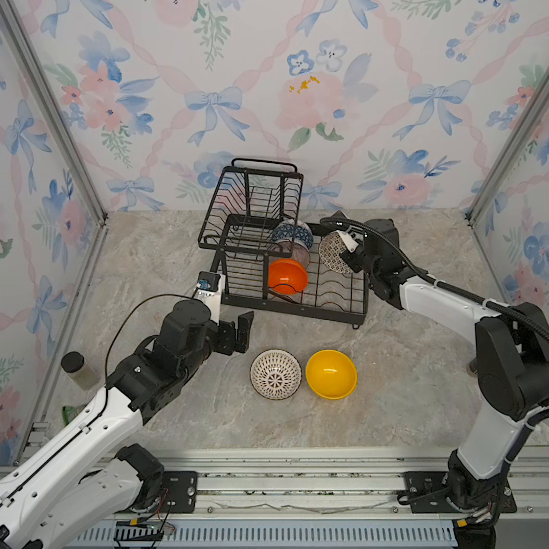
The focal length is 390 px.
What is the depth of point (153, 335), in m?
0.580
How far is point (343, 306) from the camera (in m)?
1.015
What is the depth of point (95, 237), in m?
1.233
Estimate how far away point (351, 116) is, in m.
1.021
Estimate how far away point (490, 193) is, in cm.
116.9
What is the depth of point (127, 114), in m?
1.006
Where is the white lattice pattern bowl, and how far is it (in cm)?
(275, 371), 89.6 cm
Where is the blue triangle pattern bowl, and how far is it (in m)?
(294, 230), 1.112 m
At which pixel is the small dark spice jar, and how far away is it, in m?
(72, 361), 0.823 m
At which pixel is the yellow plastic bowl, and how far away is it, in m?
(331, 374), 0.869 m
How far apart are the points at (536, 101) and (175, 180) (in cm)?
96.5
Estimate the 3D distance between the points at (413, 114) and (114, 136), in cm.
79.0
